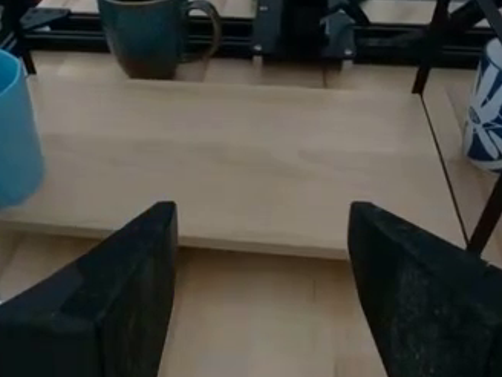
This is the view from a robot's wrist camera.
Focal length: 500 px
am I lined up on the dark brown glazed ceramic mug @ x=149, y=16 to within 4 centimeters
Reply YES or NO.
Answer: NO
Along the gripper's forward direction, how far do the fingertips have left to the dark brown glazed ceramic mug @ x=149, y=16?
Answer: 42.4 centimeters
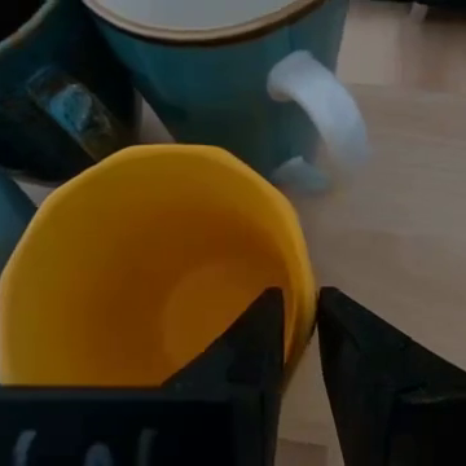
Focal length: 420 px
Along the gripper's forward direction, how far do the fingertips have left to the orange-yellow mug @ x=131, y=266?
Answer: 3.1 centimeters
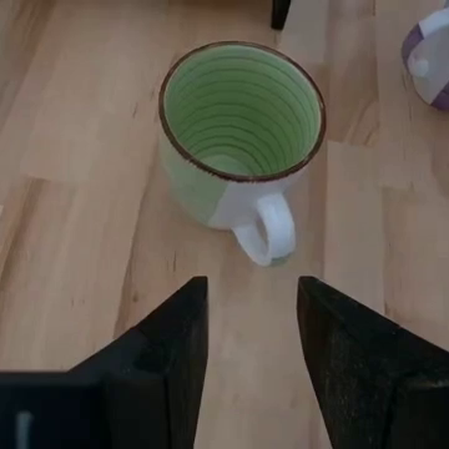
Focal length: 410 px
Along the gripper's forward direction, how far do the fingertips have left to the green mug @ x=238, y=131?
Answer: 17.9 centimeters
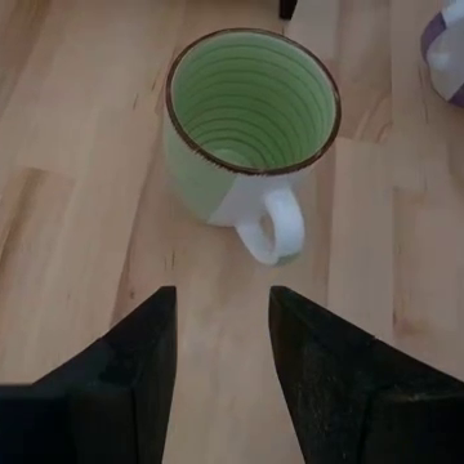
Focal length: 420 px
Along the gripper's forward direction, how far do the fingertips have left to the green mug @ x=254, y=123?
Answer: 17.4 centimeters
